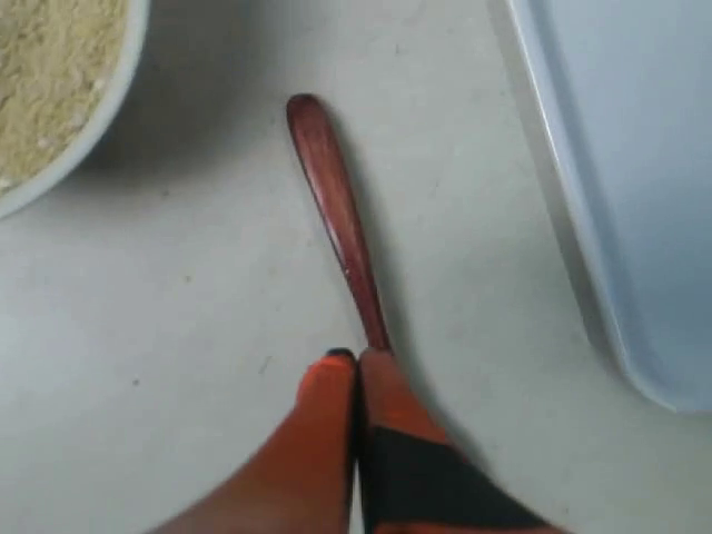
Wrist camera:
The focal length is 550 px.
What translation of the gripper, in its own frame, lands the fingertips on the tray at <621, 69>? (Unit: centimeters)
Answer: The TCP reaches the tray at <621, 69> after a tool-frame translation of 9.4cm to the right, 6.0cm up and 10.7cm forward.
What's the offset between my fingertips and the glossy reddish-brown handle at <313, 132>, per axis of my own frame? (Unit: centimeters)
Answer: From the current fingertip position, the glossy reddish-brown handle at <313, 132> is reached by moving 1.6cm to the left, 4.1cm up and 8.9cm forward.
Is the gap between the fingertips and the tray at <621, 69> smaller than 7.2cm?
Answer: no
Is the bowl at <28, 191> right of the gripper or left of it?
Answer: The lateral correction needed for the bowl at <28, 191> is to the left.
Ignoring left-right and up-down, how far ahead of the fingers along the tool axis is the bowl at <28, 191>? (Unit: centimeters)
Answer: In the gripper's forward direction, the gap from the tips to the bowl at <28, 191> measures 3.0cm.
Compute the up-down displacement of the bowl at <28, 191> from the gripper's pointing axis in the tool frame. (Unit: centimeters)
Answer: The TCP, moving up or down in the tool frame to center on the bowl at <28, 191>, needs to go 3.6cm up.
